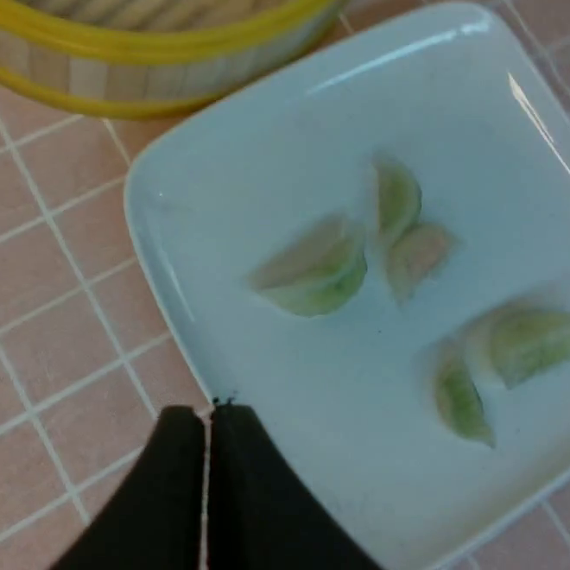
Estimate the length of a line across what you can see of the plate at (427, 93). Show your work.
Real size: about 23.9 cm
Edge pixels: (267, 78), (549, 489)
Size in pixels = sqrt((549 - 267)^2 + (489 - 78)^2) = 498 px
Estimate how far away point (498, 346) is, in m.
0.38
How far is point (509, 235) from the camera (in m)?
0.41
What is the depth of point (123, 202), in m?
0.38
